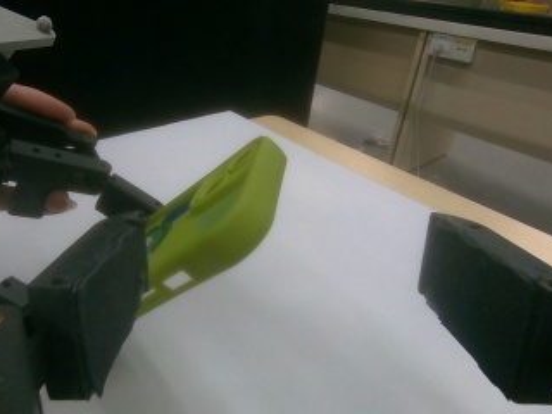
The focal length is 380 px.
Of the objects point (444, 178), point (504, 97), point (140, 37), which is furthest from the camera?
point (444, 178)

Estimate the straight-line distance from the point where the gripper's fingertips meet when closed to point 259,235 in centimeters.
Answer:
0.6

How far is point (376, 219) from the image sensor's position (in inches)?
15.38

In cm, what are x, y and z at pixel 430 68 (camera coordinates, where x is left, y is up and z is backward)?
(-62.7, 56.8, -157.2)

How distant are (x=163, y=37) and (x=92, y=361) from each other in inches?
46.22

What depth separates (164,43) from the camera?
1.08 metres

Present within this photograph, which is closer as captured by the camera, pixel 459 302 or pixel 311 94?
pixel 459 302

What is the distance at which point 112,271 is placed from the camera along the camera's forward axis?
2.81 inches

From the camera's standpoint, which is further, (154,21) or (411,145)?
(411,145)

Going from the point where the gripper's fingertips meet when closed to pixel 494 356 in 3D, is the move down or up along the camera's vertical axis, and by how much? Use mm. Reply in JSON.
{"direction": "down", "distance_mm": 23}

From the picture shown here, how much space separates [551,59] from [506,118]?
226 millimetres

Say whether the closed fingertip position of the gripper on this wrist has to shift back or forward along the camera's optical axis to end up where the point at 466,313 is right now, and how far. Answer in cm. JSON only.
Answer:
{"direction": "back", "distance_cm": 2.7}

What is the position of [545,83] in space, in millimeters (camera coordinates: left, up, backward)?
(-913, 419, -1331)

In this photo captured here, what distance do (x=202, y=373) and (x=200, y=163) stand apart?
283 millimetres

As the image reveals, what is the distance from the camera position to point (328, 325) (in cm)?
26.8

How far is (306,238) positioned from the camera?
1.149ft

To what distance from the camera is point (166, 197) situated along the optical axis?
0.39 m

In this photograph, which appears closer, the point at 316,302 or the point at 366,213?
the point at 316,302

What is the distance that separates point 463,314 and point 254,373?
17.1 centimetres

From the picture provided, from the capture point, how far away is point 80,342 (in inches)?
2.38

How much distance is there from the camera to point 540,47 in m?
1.29

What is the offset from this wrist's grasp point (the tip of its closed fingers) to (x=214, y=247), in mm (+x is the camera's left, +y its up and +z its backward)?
(19, -6, 1)

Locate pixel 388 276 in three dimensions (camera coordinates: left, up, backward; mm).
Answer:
(-93, -58, -318)

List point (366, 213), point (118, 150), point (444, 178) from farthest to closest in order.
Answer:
point (444, 178), point (118, 150), point (366, 213)

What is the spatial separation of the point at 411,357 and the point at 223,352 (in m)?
0.12

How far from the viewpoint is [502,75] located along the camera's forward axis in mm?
1407

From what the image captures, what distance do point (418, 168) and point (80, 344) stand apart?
2.05 metres
